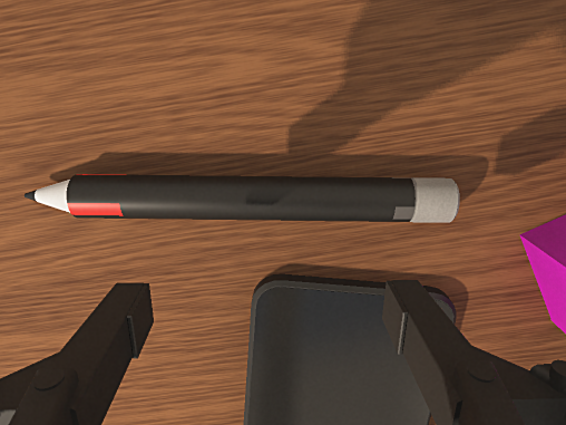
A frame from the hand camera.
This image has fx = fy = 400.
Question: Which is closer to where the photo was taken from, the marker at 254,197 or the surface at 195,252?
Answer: marker at 254,197

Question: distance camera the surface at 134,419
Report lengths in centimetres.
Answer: 18.1

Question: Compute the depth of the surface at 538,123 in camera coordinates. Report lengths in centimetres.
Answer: 13.5

